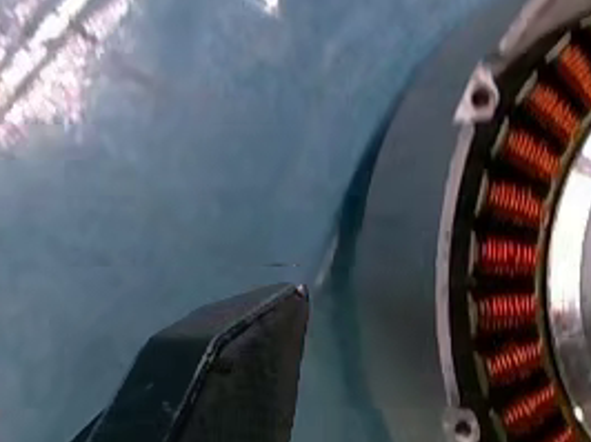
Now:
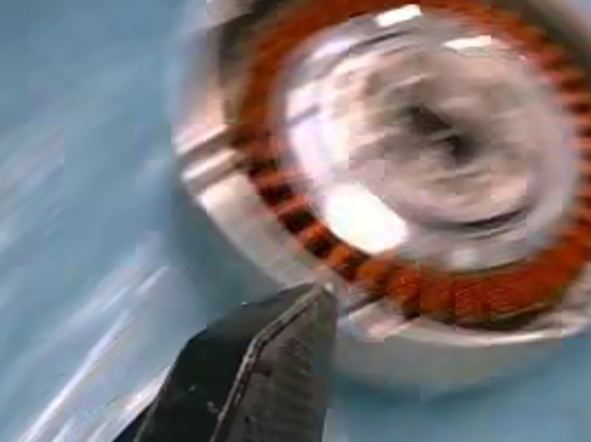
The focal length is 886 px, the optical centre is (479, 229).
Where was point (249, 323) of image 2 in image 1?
on the gripper
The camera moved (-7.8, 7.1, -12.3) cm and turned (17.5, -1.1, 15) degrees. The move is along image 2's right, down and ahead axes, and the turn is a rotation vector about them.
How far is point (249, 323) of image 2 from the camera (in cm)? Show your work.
Same point in image 1: it moves with the camera, so can't triangulate
Estimated depth ≈ 8.6 cm
